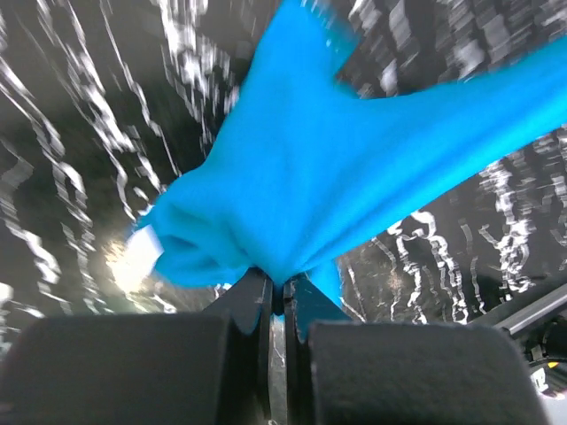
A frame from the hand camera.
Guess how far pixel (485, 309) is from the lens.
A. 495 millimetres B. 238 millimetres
A.
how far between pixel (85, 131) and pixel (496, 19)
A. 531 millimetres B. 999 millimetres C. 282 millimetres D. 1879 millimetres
A.
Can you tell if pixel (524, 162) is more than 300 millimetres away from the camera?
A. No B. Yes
B.
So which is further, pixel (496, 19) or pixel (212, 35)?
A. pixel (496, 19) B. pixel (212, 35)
A.
